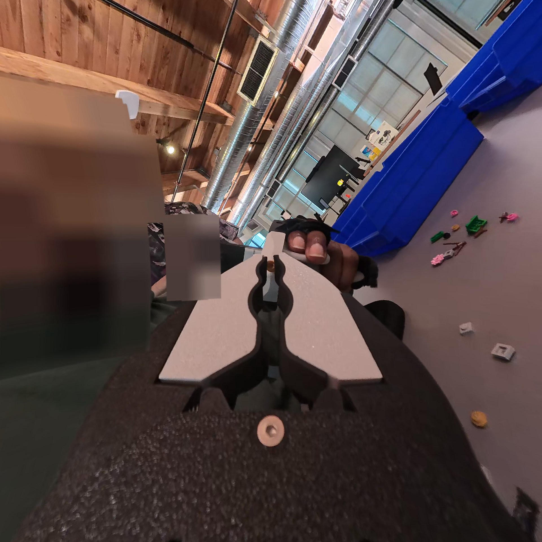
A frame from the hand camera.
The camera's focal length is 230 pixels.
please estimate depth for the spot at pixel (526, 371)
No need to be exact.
12 cm.

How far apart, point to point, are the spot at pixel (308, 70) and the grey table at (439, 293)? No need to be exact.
611 cm.

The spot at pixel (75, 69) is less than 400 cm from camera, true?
Yep.

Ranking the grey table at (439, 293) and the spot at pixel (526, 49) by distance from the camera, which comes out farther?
The spot at pixel (526, 49).

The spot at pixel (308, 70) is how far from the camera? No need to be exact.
467 cm.

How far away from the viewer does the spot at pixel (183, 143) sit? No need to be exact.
382 cm.

